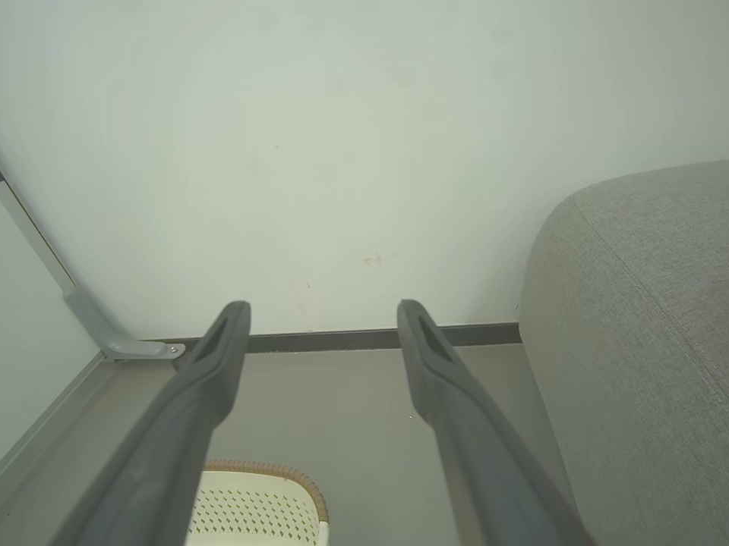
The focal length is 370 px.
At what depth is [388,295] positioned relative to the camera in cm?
68.8

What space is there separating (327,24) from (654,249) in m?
0.439

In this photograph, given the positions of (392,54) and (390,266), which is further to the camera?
(390,266)

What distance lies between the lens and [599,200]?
431 mm

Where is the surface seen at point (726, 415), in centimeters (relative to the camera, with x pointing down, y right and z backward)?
(8.2, 21.0, -21.1)

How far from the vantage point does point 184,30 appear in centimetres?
49.4

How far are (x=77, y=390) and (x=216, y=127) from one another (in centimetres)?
63.5

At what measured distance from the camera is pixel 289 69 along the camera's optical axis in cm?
50.8

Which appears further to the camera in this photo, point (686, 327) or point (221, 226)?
point (221, 226)

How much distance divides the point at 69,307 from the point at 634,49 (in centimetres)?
103.9

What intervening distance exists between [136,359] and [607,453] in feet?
3.119

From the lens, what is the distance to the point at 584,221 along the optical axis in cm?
42.1

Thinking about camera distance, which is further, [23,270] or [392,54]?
[23,270]

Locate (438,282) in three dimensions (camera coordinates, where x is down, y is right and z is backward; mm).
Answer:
(16, 129, -659)

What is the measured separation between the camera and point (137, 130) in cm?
57.6

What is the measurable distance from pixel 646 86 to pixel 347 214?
417mm

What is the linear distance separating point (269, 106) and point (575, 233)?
43.2cm

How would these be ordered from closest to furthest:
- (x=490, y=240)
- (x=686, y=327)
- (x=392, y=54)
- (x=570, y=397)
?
(x=686, y=327)
(x=570, y=397)
(x=392, y=54)
(x=490, y=240)

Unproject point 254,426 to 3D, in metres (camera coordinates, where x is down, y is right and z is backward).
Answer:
(0.281, -0.201, -0.644)

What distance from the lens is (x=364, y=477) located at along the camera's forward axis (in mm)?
535

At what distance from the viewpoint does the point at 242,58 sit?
50.6cm

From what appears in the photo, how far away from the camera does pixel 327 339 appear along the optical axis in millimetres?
763

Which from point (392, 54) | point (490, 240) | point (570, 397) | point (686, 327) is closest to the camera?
point (686, 327)
